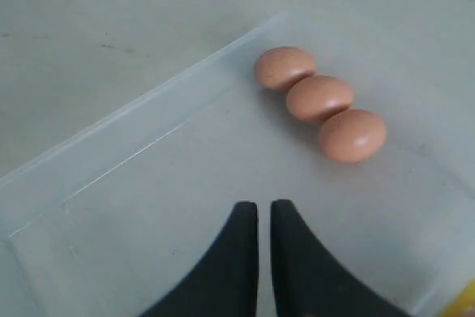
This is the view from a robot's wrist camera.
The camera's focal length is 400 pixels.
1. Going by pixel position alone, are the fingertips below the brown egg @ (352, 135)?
yes
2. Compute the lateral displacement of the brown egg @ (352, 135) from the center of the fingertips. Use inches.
2.9 to the right
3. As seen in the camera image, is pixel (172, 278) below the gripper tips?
yes
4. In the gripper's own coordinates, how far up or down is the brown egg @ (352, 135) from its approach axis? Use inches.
1.9 down
